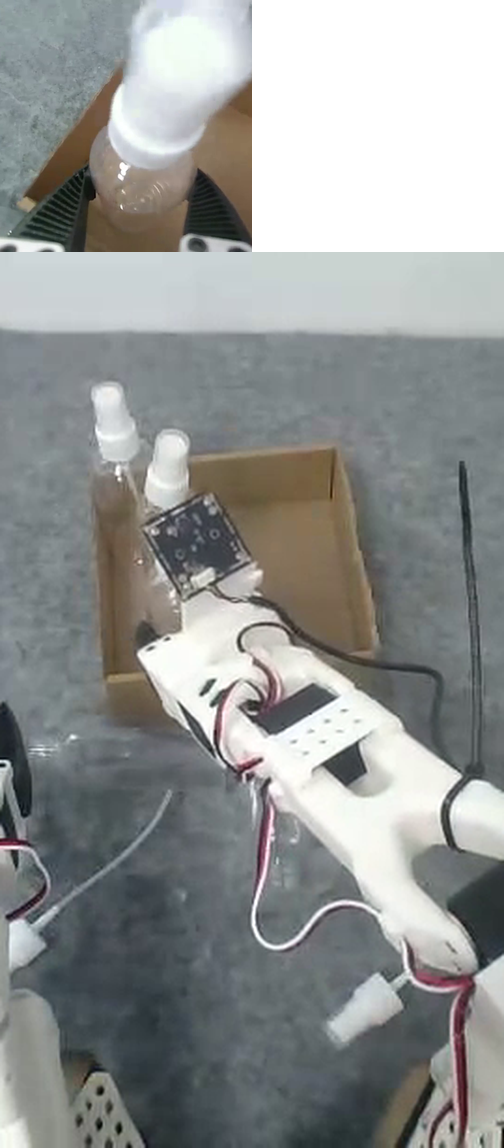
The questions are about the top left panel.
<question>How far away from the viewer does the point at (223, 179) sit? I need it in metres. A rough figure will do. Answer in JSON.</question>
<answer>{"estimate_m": 0.23}</answer>
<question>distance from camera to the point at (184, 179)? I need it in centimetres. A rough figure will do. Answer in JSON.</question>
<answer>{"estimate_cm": 11}</answer>
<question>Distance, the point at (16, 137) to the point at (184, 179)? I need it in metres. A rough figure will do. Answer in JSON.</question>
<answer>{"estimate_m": 0.21}</answer>
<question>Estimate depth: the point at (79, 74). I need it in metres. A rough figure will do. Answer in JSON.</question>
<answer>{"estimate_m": 0.31}</answer>
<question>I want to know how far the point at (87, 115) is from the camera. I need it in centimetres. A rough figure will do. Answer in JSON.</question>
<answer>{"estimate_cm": 20}</answer>
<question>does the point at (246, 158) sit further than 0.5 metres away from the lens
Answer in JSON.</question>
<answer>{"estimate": false}</answer>
